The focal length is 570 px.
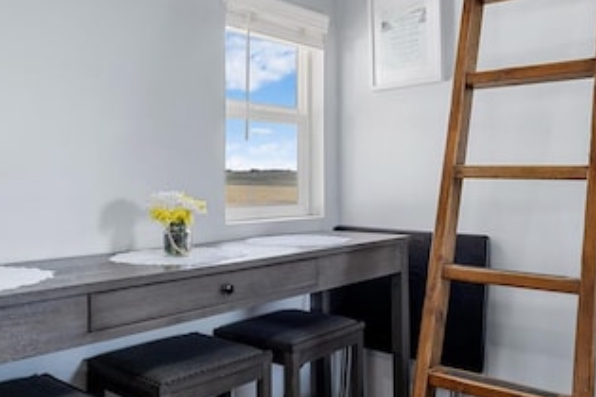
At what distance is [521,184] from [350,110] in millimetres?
867

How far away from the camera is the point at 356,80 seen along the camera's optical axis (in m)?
2.67

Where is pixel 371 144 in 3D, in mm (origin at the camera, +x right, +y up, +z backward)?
(337, 250, -2618)

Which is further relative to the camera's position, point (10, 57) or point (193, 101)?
point (193, 101)

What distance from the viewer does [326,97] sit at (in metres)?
2.66

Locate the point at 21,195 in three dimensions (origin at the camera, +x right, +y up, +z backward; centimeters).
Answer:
(-79, 1, -160)

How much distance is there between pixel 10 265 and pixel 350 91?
1693mm

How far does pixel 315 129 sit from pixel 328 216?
415 mm

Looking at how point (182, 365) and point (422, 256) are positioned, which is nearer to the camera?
point (182, 365)

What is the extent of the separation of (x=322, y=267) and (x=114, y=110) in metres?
0.86

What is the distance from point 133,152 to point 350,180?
3.77ft

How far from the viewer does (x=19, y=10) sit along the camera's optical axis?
5.20ft

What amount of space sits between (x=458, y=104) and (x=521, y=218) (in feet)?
2.06

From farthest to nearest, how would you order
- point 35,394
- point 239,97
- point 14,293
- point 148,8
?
1. point 239,97
2. point 148,8
3. point 35,394
4. point 14,293

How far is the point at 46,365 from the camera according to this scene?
166cm

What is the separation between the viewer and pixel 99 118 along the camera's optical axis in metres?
1.78

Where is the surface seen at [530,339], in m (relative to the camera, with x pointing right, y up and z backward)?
(0.87, -0.53, -2.17)

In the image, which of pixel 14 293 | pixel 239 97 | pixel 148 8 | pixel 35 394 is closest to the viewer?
pixel 14 293

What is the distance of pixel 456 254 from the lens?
2.24 meters

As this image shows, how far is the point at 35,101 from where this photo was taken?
1.63 metres

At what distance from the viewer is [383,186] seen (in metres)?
2.59

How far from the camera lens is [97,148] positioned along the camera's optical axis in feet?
5.82
